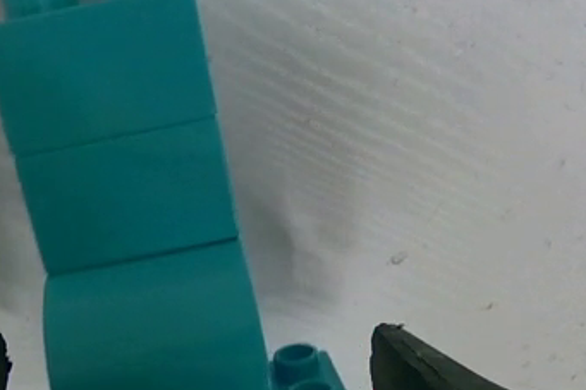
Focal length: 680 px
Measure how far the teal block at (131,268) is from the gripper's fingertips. 35mm
